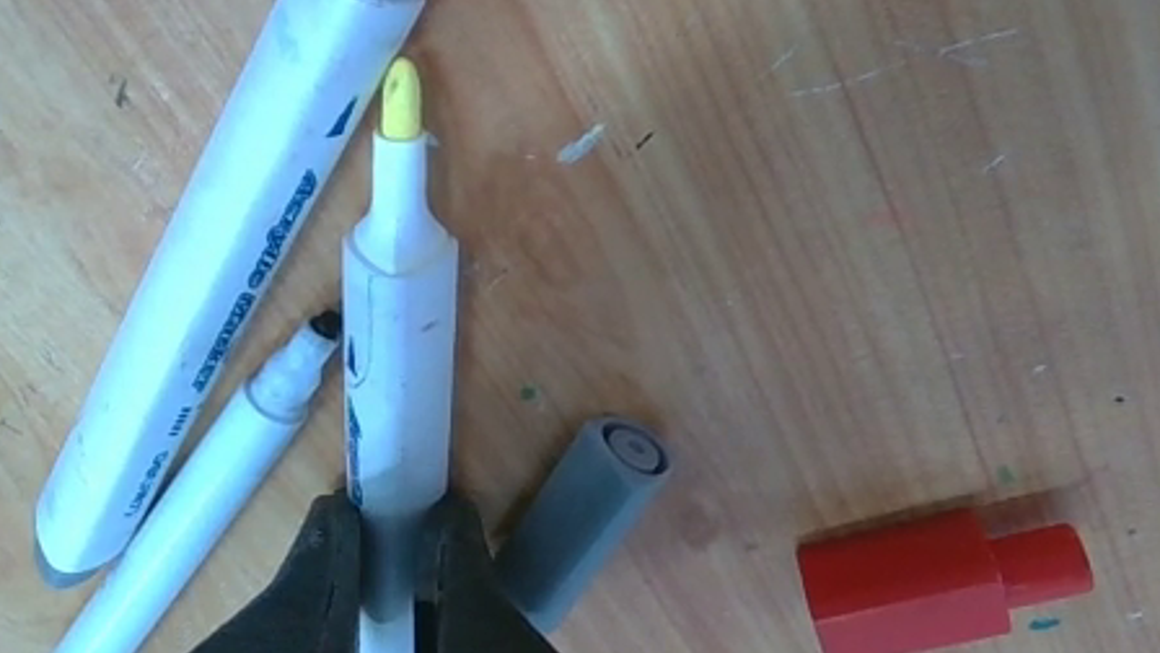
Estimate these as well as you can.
Q: Taking horizontal pixel position as a number rising toward the right, does the yellow-tipped pen near (400, 84) score higher than the red cap near (912, 589)?
A: No.
Q: Camera's view: is leftward or rightward the way to push the yellow-tipped pen near (400, 84) so it ends up touching the red cap near (912, 589)?
A: Rightward.
Q: Would a line sliding down from the top of the photo reach the red cap near (912, 589) before the yellow-tipped pen near (400, 84)?
A: No.
Q: If you swept your eyes down from the top edge of the picture, which of the yellow-tipped pen near (400, 84) or the red cap near (912, 589) would you come to first?
A: The yellow-tipped pen.
